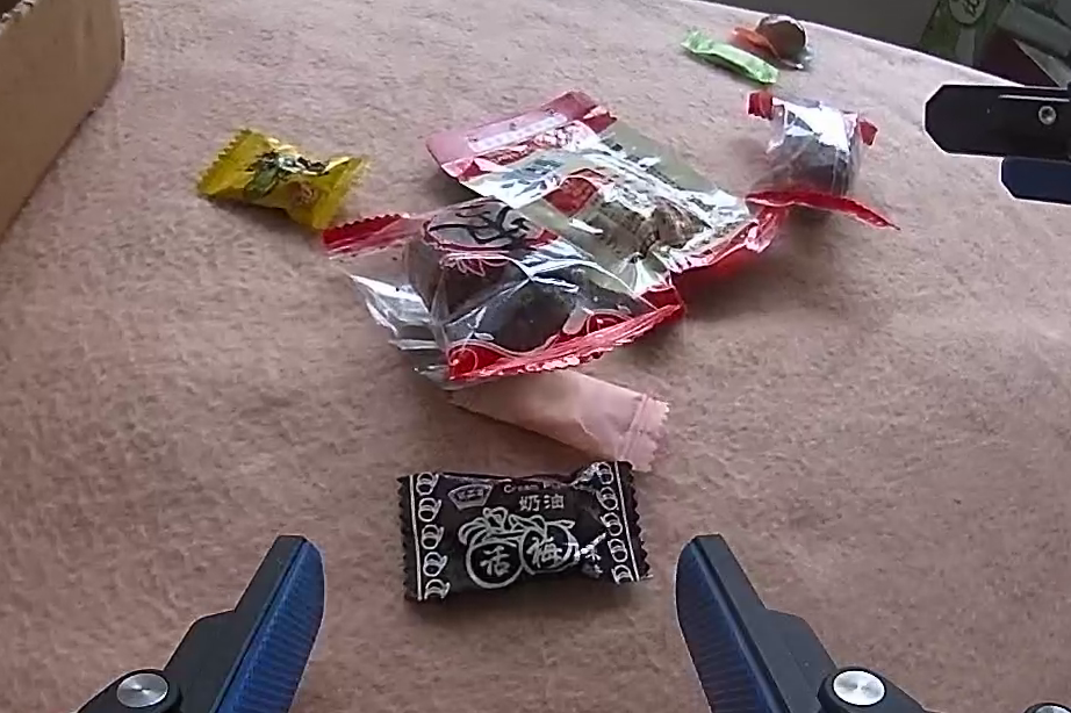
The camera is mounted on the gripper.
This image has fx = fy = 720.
If the column index for the yellow candy at (279, 173) were accidentally copied from the red-and-white pouch, would it be too large or too small, with columns numbered left to right?
Too large
If the robot grabbed the black candy packet at (523, 535) when it meant to grab the yellow candy at (279, 173), did it err to the right or left?
Right
In a re-render with exponential distance fog, which would show stronger contrast, the red-and-white pouch or the black candy packet at (523, 535)?
The black candy packet
If rows were numbered upward starting from the bottom edge, which of the red-and-white pouch or the black candy packet at (523, 535) would be in a lower-numbered row?
The black candy packet
